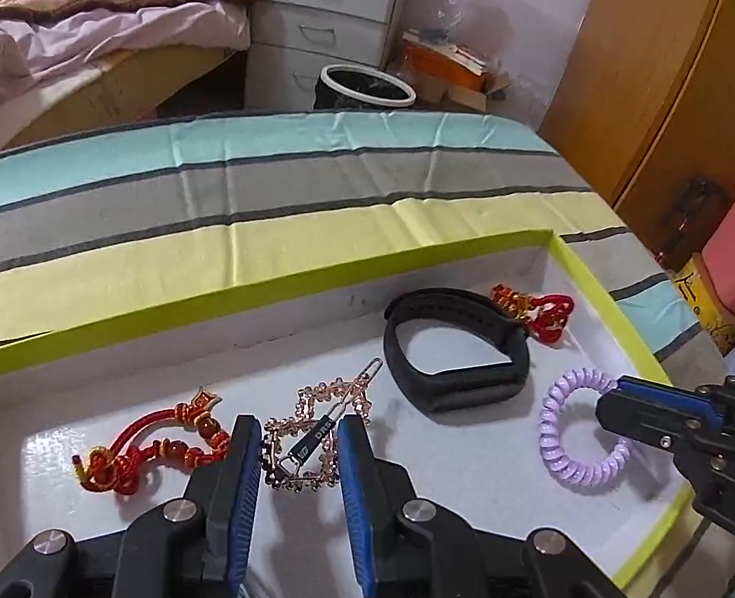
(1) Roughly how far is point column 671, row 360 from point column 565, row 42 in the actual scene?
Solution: My estimate is 1511 millimeters.
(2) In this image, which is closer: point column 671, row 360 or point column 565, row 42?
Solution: Should be point column 671, row 360.
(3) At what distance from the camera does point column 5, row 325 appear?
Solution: The camera is 140 millimeters from point column 5, row 325.
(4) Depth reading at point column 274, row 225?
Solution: 217 millimeters.
